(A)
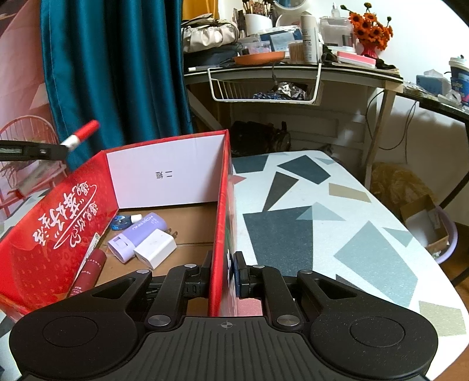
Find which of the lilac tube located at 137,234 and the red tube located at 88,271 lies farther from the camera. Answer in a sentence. Between the lilac tube located at 137,234 and the red tube located at 88,271, the greater distance from the camera belongs to the lilac tube.
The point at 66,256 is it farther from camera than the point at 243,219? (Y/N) N
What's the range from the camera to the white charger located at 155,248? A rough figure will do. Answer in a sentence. Along the camera's viewing axis, the white charger located at 155,248 is 26 centimeters out.
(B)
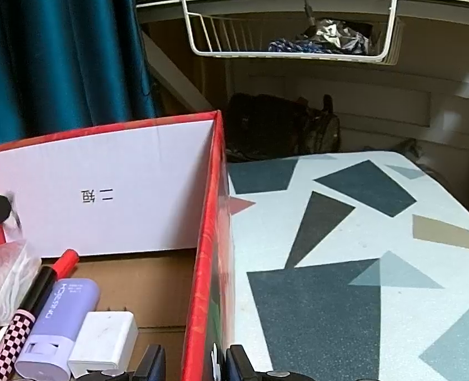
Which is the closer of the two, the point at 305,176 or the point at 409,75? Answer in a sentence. Comparing the point at 305,176 and the point at 409,75, the smaller distance from the camera belongs to the point at 305,176.
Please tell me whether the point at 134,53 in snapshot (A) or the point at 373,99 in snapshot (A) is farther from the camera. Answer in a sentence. Of the point at 134,53 in snapshot (A) and the point at 373,99 in snapshot (A), the one with the larger depth is the point at 373,99 in snapshot (A).
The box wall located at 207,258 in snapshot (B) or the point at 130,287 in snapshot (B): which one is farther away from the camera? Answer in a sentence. For the box wall located at 207,258 in snapshot (B) versus the point at 130,287 in snapshot (B), the deeper object is the point at 130,287 in snapshot (B).
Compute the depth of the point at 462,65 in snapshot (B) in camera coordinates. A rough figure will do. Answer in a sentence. Relative to the camera, the point at 462,65 in snapshot (B) sits at a depth of 92 centimeters.
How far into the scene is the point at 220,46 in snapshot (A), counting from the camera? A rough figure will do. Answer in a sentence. The point at 220,46 in snapshot (A) appears at a camera distance of 66 centimeters.
